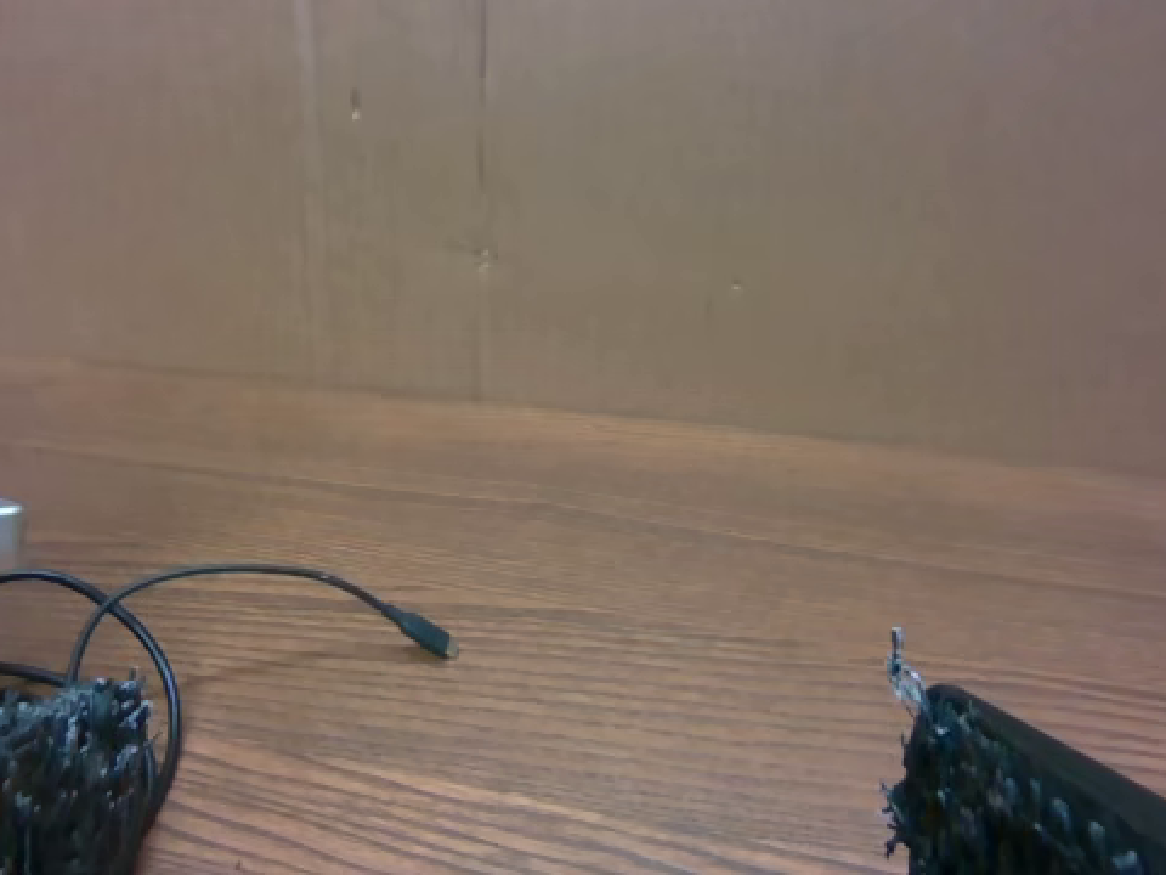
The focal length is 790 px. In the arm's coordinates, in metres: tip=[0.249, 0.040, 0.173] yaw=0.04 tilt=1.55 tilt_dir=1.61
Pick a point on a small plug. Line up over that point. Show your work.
Small plug: at (421, 630)
Where the gripper would land: below the picture
Gap right in the picture ≈ -0.048 m
Gap up in the picture ≈ 0.232 m
Picture right, in the arm's axes = (cos(yaw), sin(yaw)) = (cos(0.04), sin(0.04)) = (0.999, 0.040)
Picture up, in the arm's axes = (-sin(yaw), cos(yaw)) = (-0.040, 0.999)
Move = gap right × picture right + gap up × picture up = -0.048 × (0.999, 0.040) + 0.232 × (-0.040, 0.999) = (-0.057, 0.230) m
New position = tip + move = (0.249, 0.040) + (-0.057, 0.230) = (0.192, 0.270) m
Distance to move = √((-0.057)² + 0.230²) = 0.237 m
Lined up to begin with (within 0.02 m)? 0.237 ≥ 0.02, so no
